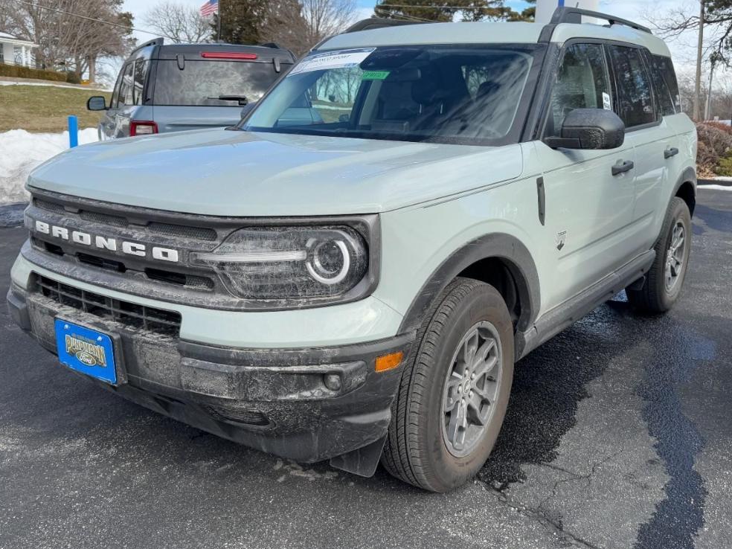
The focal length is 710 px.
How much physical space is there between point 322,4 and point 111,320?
153ft

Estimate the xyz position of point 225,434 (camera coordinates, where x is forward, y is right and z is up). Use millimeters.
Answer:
(2573, -510, -583)

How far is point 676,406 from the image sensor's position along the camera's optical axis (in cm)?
374

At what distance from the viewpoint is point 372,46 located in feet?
13.0

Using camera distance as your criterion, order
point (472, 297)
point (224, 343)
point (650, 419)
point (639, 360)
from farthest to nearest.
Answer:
1. point (639, 360)
2. point (650, 419)
3. point (472, 297)
4. point (224, 343)

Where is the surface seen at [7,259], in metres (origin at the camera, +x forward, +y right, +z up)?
(6.63, -3.37, 0.14)

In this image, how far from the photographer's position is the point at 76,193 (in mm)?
2696

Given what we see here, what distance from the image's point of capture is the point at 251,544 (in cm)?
254

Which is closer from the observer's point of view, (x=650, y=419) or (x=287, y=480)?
(x=287, y=480)

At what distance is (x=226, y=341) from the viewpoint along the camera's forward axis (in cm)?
226

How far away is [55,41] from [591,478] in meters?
58.3

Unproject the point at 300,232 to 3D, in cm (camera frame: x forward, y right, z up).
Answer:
(227, -21, 14)

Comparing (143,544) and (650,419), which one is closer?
(143,544)

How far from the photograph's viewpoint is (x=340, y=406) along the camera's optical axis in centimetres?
233

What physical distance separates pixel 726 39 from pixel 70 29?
43.4 metres

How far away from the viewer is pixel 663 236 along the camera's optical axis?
4.92 meters

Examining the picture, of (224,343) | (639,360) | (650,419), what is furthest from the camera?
(639,360)

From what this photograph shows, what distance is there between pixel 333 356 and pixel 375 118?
5.61 ft

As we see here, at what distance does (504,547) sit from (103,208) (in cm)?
190

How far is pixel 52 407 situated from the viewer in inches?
143

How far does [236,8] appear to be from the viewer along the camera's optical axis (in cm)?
5485

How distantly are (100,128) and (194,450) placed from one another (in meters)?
7.44

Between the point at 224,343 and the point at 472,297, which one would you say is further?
the point at 472,297
